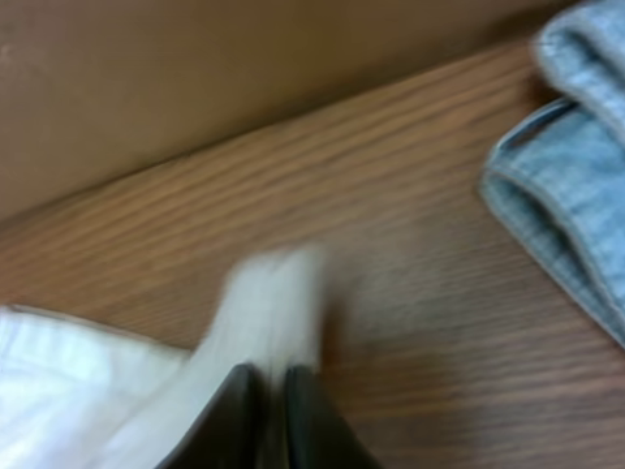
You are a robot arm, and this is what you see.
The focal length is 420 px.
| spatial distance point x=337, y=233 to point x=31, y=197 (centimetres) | 18.5 |
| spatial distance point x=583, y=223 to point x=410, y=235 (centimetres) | 6.9 |
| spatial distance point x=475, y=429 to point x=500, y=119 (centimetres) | 14.1 |
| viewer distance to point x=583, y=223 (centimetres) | 15.5 |
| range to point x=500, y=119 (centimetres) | 21.2 |
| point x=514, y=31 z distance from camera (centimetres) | 22.3 |
